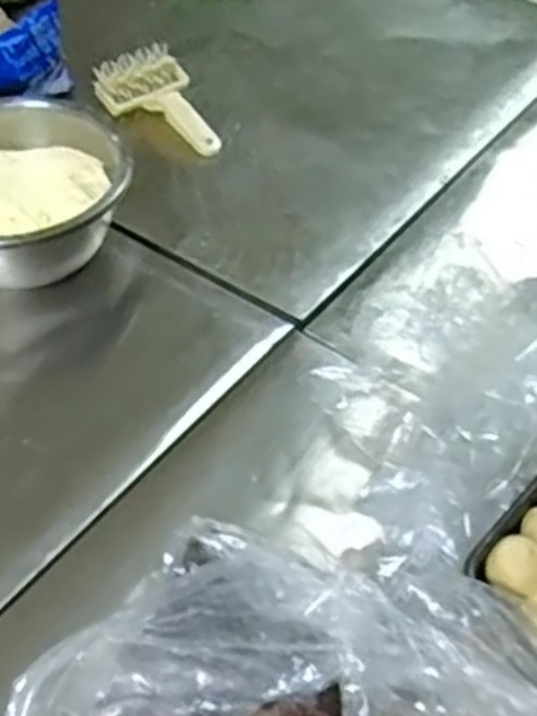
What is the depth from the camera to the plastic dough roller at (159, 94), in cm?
116.8
